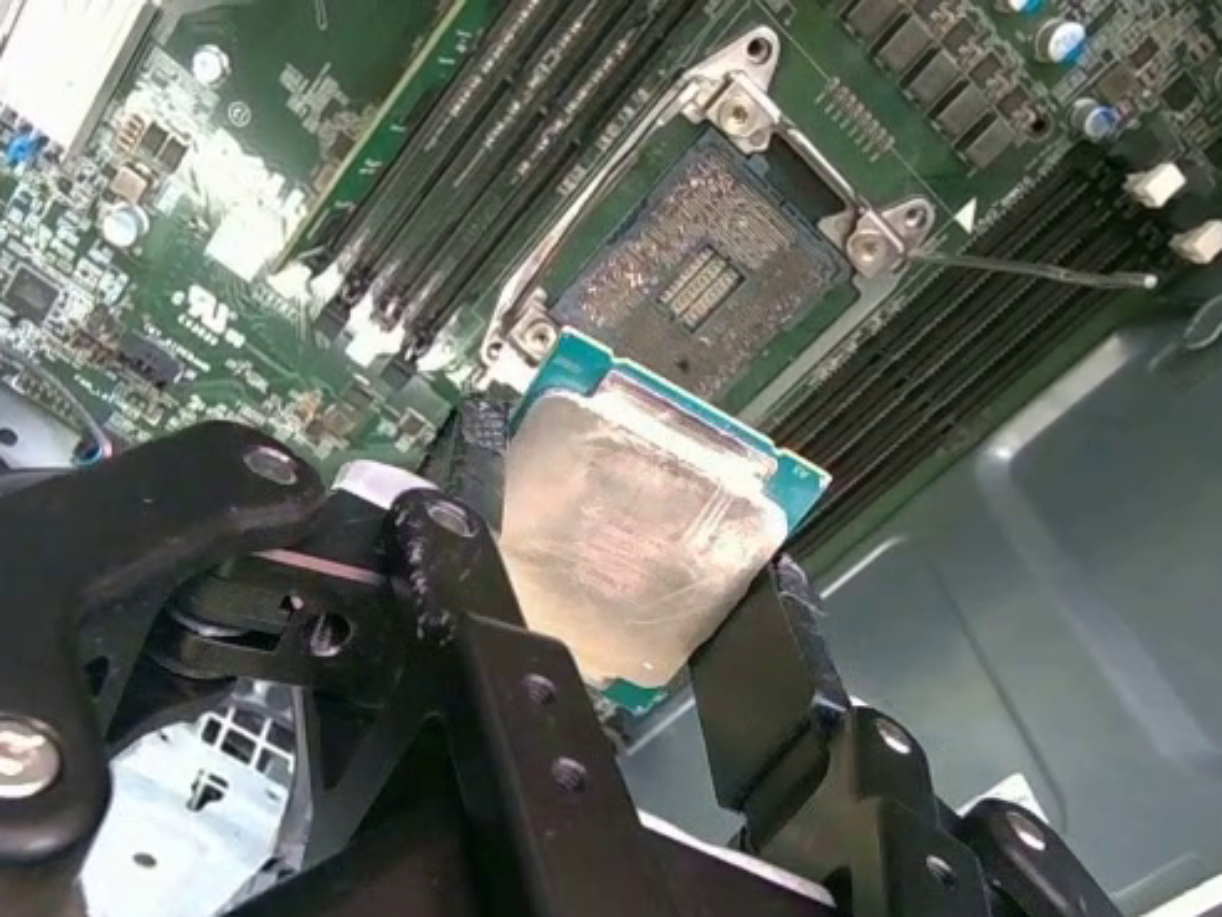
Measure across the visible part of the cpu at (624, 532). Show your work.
True size ≈ 4.0 cm
Opposite edges: (506, 464), (736, 597)
Apparent size = √((736 − 506)² + (597 − 464)²) = 266 px
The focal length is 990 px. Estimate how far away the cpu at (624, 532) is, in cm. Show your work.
Depth = focal length × true size / apparent size = 990 × 4.0 / 266 = 14.9 cm
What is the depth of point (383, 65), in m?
0.223
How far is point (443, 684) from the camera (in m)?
0.089
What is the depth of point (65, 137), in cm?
22.6
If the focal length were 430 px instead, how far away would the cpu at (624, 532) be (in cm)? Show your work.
Depth = focal length × true size / apparent size = 430 × 4.0 / 266 = 6.5 cm
